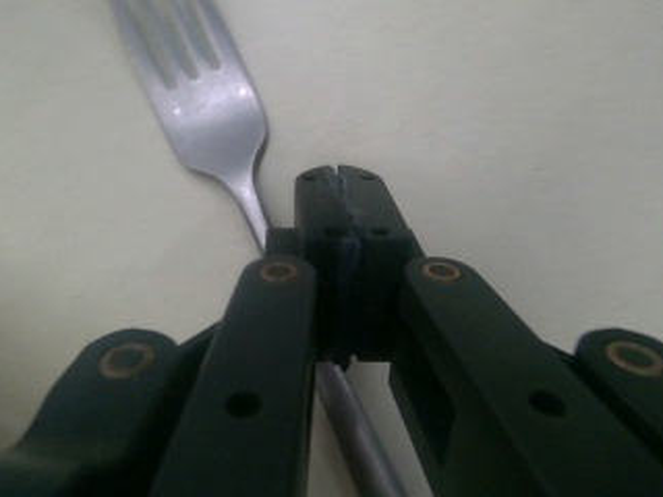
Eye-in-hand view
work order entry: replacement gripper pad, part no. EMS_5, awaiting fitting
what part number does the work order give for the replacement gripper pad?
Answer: the work order gives the part number as EMS_5.
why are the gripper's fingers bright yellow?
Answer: they aren't yellow, the gripper's fingers are black or very dark.
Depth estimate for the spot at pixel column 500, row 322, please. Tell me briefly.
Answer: Roughly 69 millimeters.
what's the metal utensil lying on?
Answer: it's lying on a plain off-white surface.
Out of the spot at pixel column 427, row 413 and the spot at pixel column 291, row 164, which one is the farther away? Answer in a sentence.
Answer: The spot at pixel column 291, row 164, it's more distant.
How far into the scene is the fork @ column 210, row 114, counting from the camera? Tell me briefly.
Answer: About 108 millimeters from the camera.
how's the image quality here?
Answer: a bit dim, soft and grainy
